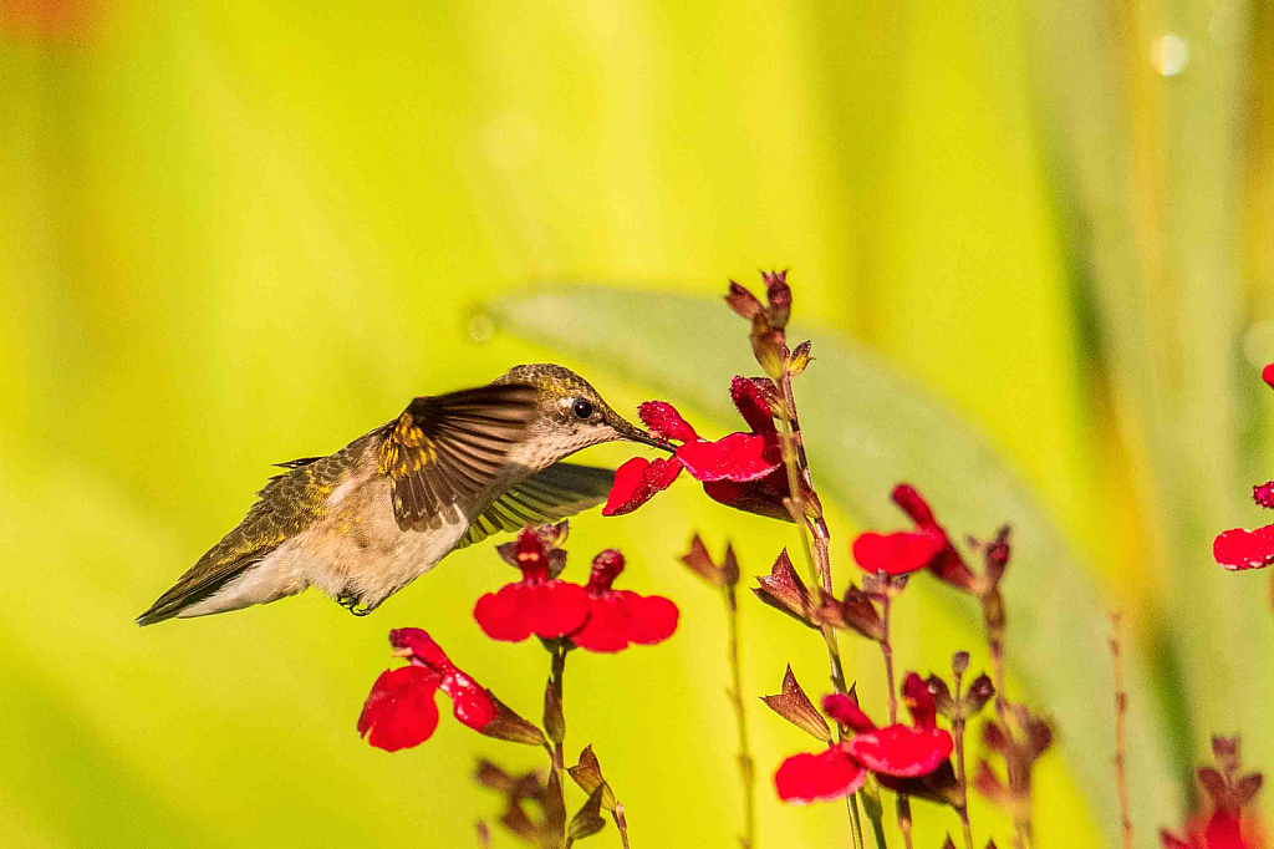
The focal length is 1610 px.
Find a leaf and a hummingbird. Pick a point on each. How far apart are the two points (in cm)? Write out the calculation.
Leaf: at (862, 481), depth ≈ 33.2 cm
Hummingbird: at (409, 493), depth ≈ 25.3 cm
Gap in the image plane ≈ 8.2 cm
Depth gap = 33.2 - 25.3 = 7.9 cm
Straight-line distance = √(gap in the image plane² + depth gap²) = √(8.2² + 7.9²) = 11.4 cm
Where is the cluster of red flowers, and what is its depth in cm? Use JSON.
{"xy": [514, 624], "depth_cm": 20.8}
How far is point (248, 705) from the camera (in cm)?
38.0
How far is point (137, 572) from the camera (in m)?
0.390
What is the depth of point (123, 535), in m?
0.389
